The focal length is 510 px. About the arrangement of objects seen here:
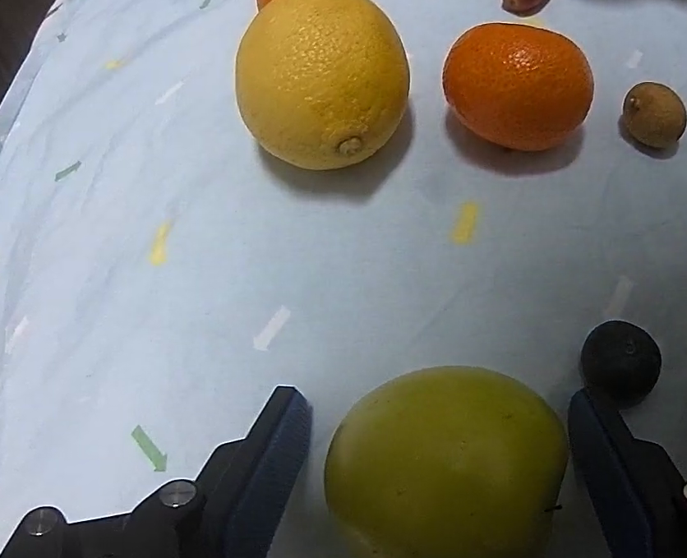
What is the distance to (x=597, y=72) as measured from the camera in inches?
6.44

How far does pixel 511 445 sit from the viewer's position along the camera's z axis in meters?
0.077

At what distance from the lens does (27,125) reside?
20.6 centimetres

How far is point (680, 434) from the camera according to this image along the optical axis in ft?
0.339

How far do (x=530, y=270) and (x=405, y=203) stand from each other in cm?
4.3

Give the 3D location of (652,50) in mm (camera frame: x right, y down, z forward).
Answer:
(123, -96, 164)

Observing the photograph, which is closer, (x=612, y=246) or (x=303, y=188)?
(x=612, y=246)

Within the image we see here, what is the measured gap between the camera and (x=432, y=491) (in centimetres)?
7.5

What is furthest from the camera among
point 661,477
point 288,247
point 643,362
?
point 288,247

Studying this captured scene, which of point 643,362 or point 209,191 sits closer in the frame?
point 643,362

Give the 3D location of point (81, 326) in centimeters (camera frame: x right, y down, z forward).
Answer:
(-8.7, 1.6, 15.1)

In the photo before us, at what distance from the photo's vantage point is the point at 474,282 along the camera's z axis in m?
0.135

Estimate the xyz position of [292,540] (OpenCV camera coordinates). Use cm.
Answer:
(-1.5, 6.4, 11.3)

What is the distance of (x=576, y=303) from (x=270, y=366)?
8.4 centimetres

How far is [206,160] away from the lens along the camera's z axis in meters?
0.173

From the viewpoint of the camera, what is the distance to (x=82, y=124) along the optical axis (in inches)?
7.75

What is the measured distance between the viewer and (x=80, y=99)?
206 millimetres

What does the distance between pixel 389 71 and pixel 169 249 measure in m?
0.087

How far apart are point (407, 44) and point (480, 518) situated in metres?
0.174

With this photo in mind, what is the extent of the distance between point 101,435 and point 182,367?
0.113 ft

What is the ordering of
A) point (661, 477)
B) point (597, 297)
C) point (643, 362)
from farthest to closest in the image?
point (597, 297) → point (643, 362) → point (661, 477)

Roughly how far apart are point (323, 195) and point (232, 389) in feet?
0.214
